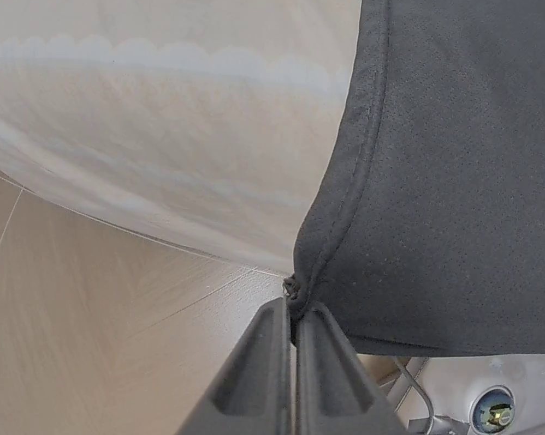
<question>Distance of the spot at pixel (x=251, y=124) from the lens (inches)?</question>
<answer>4.9</answer>
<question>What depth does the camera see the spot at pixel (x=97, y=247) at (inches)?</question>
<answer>24.0</answer>
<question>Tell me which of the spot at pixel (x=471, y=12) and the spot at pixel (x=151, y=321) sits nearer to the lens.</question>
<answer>spot at pixel (x=471, y=12)</answer>
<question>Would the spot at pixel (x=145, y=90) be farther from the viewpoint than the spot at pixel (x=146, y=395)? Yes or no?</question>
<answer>No.</answer>
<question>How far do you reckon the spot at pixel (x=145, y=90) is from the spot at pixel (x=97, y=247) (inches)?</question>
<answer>24.0</answer>
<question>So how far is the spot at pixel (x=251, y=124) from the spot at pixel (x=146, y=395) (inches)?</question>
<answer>24.0</answer>
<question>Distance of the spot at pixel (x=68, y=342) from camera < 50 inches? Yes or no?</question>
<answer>Yes.</answer>
